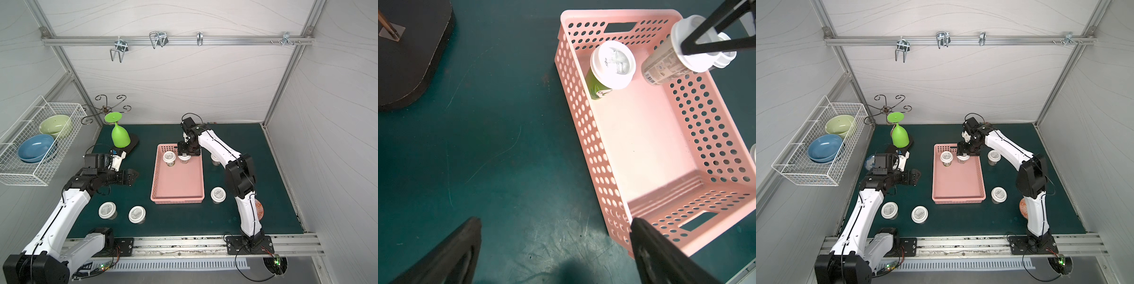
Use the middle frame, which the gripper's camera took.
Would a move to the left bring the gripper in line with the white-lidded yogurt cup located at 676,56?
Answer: no
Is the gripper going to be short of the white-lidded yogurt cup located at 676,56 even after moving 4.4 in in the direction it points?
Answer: yes
